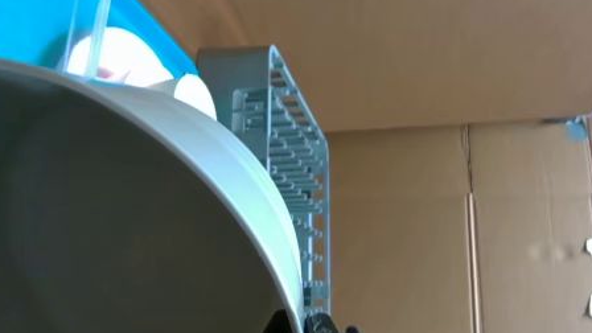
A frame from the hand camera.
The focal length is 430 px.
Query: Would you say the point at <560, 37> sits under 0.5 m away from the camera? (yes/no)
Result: no
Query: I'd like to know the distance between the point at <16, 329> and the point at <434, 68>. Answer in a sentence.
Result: The distance is about 0.898 m.
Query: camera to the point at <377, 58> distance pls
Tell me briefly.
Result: 0.876 m from the camera.
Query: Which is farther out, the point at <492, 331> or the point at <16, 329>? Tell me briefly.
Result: the point at <492, 331>
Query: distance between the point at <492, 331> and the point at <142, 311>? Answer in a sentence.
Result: It's about 1.132 m.
